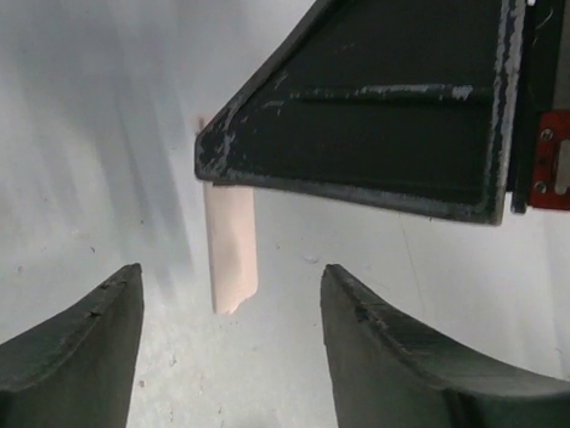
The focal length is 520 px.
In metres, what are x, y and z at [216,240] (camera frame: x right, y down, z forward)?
(-0.021, 0.008, 0.157)

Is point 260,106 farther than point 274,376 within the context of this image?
No

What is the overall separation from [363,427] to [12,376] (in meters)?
0.065

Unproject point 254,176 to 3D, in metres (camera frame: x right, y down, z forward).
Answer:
(-0.008, -0.009, 0.134)

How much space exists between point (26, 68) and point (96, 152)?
0.107ft

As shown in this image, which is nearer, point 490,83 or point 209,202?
point 490,83

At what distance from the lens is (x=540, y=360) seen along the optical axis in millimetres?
383

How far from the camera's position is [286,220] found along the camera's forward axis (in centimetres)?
22.1

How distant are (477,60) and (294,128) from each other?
43 mm

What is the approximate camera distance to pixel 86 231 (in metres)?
0.163

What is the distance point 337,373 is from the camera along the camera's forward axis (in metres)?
0.129

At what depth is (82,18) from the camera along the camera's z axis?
0.161 metres

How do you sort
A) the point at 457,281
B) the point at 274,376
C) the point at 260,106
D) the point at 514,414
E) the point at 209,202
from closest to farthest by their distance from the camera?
the point at 514,414 → the point at 260,106 → the point at 209,202 → the point at 274,376 → the point at 457,281

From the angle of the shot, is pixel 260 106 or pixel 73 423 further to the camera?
pixel 260 106

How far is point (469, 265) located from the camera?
0.319 m

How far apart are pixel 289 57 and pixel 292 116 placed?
0.014 metres

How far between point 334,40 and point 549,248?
334mm

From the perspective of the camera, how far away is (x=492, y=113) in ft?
0.321

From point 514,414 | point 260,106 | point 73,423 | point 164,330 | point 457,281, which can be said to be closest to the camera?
point 514,414

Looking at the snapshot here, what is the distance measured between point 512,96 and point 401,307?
19.3 centimetres

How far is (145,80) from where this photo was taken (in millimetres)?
176

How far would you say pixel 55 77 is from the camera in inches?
6.13

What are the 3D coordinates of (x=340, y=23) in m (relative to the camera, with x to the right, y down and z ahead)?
(0.012, -0.043, 0.118)
